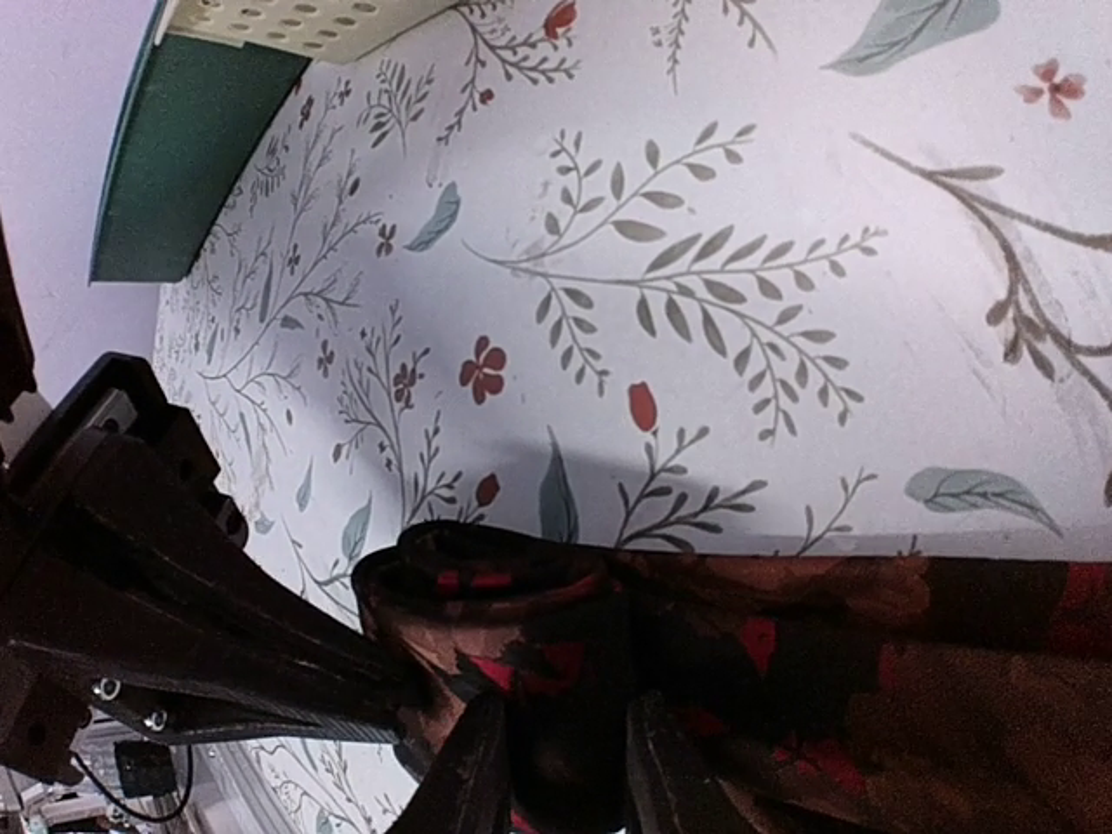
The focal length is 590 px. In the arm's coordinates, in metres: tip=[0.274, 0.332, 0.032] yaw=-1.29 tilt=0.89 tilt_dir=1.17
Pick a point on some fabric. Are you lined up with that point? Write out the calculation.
Fabric: pixel (913, 694)
Spot straight below the gripper: (567, 717)
Gap right in the picture: about 0.055 m
Gap up in the picture: about 0.011 m
Picture right, in the arm's axes = (cos(yaw), sin(yaw)) = (cos(-1.29), sin(-1.29)) = (0.277, -0.961)
Picture up, in the arm's axes = (-sin(yaw), cos(yaw)) = (0.961, 0.277)
Move = gap right * picture right + gap up * picture up = 0.055 * (0.277, -0.961) + 0.011 * (0.961, 0.277) = (0.026, -0.050) m
Goal = tip + move = (0.274, 0.332) + (0.026, -0.050) = (0.300, 0.282) m
Distance to move = sqrt(0.026^2 + (-0.050)^2) = 0.056 m
Lined up (within 0.02 m)? 0.056 >= 0.02, so no
